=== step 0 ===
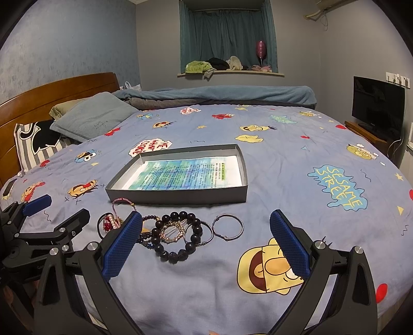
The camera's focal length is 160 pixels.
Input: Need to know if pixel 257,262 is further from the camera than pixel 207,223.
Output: No
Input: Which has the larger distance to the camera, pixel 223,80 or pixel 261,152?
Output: Pixel 223,80
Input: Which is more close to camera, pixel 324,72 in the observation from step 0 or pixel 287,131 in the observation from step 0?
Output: Pixel 287,131 in the observation from step 0
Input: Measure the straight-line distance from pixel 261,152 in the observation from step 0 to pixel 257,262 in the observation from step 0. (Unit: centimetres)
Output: 32 cm
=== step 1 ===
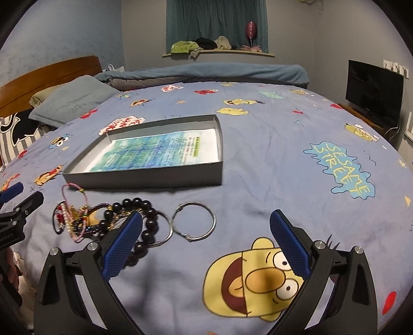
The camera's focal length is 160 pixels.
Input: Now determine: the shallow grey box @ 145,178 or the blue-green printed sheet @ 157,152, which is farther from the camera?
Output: The blue-green printed sheet
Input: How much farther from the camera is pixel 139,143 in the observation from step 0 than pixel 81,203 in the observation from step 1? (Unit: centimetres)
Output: 41 cm
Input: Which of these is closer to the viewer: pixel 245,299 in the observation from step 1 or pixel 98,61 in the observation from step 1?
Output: Pixel 245,299 in the observation from step 1
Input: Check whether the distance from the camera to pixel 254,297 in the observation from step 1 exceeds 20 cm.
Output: No
